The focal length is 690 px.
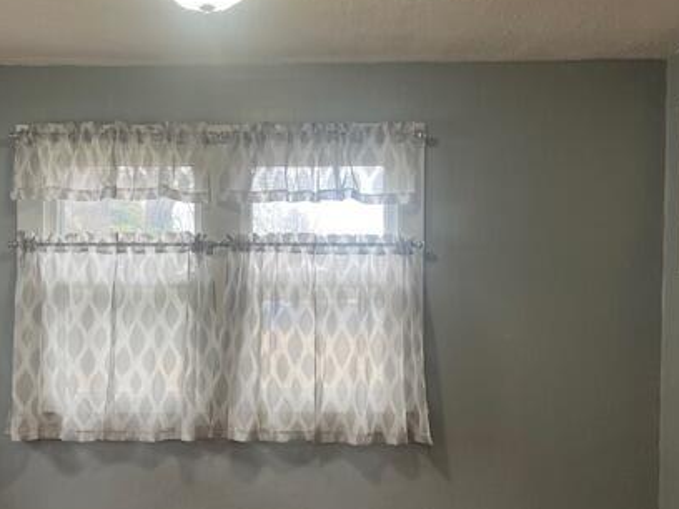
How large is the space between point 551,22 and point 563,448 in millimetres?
1766

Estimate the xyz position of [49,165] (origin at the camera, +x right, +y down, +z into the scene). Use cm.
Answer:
(-126, -39, 295)

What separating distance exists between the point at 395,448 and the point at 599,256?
122 centimetres

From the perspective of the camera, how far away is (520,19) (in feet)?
8.66

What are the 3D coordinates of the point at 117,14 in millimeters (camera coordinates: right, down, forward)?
(-800, -862, 2484)

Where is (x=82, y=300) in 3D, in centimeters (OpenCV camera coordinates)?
(-112, 20, 293)

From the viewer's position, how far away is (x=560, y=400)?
121 inches

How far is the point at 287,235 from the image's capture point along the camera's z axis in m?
2.99

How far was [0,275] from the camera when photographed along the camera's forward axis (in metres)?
2.97

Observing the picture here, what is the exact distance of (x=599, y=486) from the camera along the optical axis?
121 inches

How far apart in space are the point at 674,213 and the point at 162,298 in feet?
7.25

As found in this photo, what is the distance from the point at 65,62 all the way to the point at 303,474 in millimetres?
2102

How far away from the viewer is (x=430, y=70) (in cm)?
311

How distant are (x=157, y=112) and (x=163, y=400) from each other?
1.27 m

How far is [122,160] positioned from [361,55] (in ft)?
3.69

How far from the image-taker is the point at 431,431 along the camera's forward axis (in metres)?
3.05

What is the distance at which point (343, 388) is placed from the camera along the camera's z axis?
2967mm

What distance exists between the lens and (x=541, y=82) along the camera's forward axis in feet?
10.3
